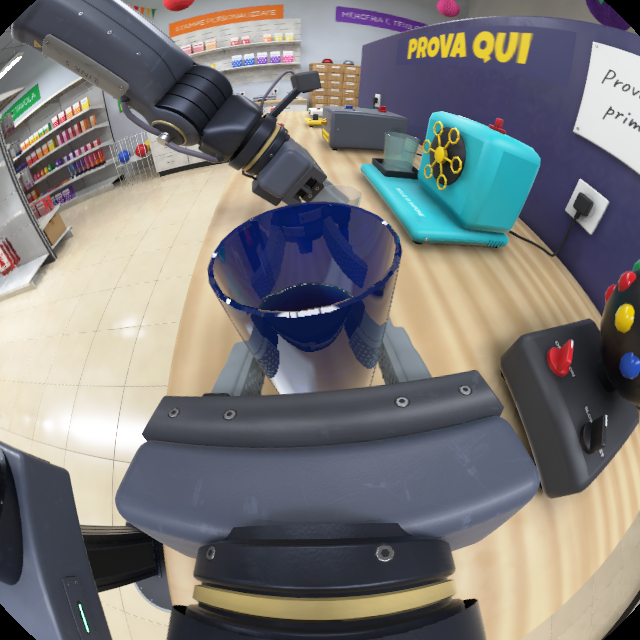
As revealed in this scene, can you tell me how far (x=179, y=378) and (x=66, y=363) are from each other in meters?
1.787

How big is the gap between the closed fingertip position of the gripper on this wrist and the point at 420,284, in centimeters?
18.6

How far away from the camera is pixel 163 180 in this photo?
9.461ft

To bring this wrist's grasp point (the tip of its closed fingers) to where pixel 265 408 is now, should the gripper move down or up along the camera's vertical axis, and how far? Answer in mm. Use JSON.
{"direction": "down", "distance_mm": 22}

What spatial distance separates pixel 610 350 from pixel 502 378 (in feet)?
0.396

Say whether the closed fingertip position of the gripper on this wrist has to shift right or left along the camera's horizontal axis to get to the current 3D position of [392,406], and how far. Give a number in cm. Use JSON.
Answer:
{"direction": "right", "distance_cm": 2.1}

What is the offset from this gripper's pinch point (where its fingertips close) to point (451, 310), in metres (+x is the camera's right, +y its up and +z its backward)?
(0.152, 0.015, -0.108)

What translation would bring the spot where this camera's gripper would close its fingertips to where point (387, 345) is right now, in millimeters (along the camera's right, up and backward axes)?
(32, -8, 46)

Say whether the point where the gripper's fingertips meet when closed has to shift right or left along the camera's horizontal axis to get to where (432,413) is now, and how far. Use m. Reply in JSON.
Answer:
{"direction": "right", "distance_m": 0.031}

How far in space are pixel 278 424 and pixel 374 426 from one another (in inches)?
1.01

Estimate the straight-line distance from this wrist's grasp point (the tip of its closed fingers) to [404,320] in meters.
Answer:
0.131

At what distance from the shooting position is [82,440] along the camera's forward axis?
835 mm

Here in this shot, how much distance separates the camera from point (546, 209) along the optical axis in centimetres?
38.7

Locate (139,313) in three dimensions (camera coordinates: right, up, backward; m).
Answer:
(-1.152, 0.041, -1.367)

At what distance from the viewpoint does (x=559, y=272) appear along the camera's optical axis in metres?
0.348

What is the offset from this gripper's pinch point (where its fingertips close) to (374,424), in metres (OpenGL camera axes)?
(0.015, -0.024, 0.101)

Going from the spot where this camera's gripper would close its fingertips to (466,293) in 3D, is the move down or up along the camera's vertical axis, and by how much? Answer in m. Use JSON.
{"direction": "up", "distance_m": 0.037}

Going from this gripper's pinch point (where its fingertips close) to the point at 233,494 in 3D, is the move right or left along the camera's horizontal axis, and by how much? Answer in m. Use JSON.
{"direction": "left", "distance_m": 0.019}

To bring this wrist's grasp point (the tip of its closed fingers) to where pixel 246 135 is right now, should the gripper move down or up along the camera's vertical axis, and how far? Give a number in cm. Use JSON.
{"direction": "up", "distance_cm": 17.1}

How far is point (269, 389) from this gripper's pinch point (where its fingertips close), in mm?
83
